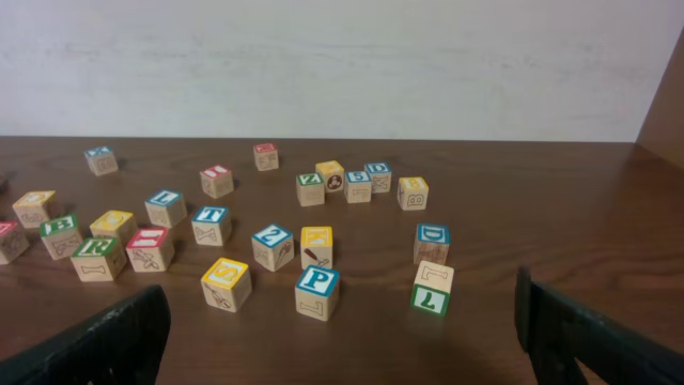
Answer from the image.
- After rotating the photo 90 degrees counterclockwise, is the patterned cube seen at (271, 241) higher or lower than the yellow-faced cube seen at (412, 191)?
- Lower.
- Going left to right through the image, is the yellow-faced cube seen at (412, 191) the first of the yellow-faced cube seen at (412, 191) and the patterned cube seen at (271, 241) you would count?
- No.
